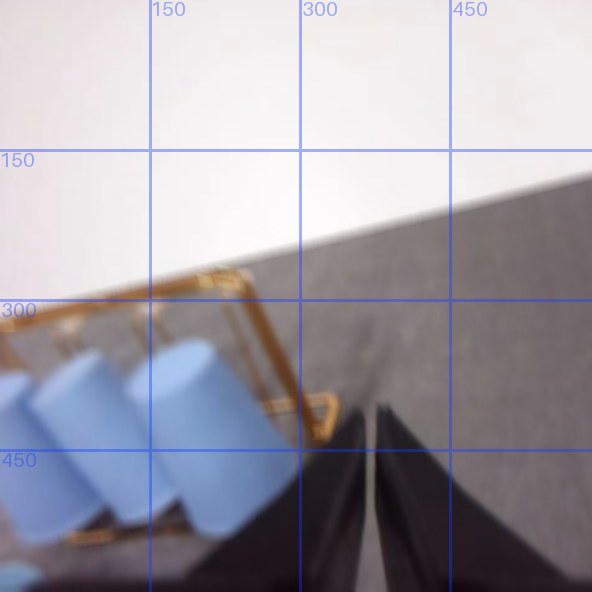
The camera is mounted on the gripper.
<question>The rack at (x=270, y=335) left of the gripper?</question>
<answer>yes</answer>
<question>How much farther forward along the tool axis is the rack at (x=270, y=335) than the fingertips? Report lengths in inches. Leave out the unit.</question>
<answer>10.3</answer>
